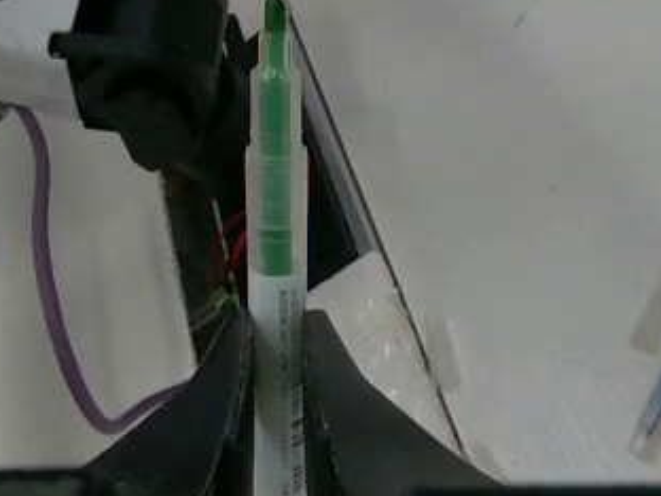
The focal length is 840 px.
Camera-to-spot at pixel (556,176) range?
About 15.0 inches

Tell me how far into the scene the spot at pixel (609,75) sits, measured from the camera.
About 15.2 inches

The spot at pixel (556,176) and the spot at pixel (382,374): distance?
About 4.7 inches

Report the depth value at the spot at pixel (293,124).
About 5.1 inches

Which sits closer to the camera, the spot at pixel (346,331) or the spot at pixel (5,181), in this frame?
The spot at pixel (346,331)

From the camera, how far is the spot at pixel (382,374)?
About 15.2 inches

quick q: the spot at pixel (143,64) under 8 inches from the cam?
No

